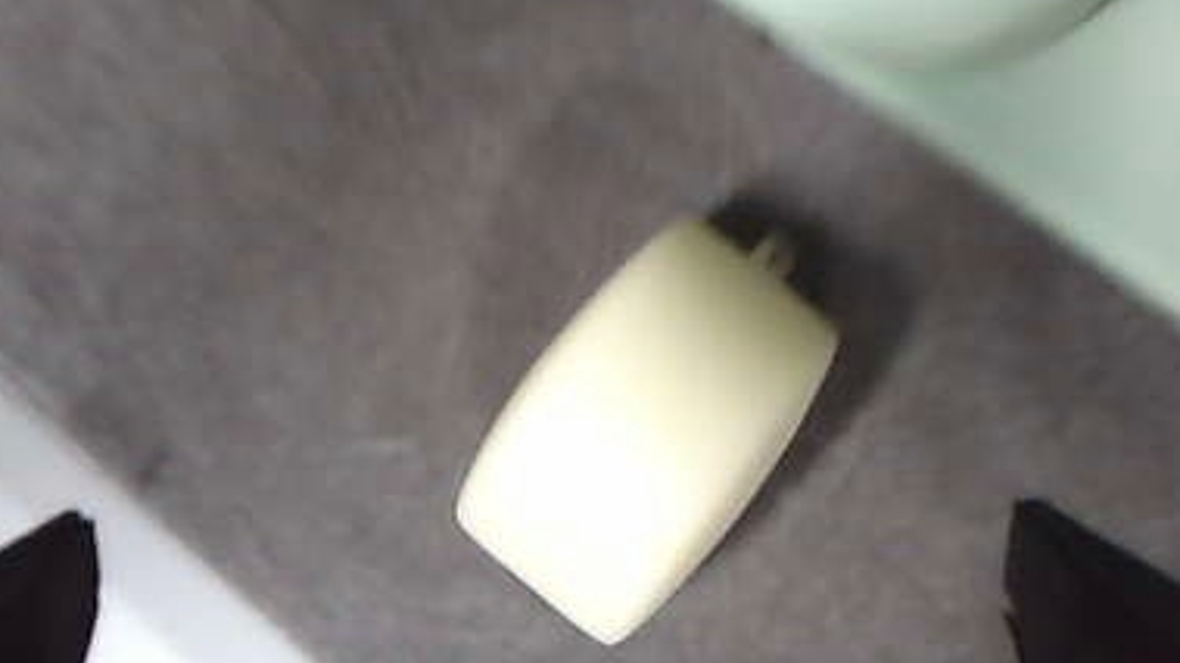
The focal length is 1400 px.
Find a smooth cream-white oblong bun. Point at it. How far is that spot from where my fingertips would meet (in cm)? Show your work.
Where the fingertips would meet: at (562, 554), depth ≈ 12.3 cm
Smooth cream-white oblong bun: at (649, 424), depth ≈ 20.2 cm
Ahead = object depth − fingertip depth = 20.2 − 12.3 = 7.9 cm
Right of the fingertips ≈ 1.3 cm
Down from the fingertips ≈ 0.0 cm
Straight-line distance = √(ahead² + right² + down²) = √(7.9² + 1.3² + 0.0²) = 8.0 cm
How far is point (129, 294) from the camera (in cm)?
27.1
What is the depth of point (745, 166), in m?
0.23
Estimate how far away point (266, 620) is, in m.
0.26
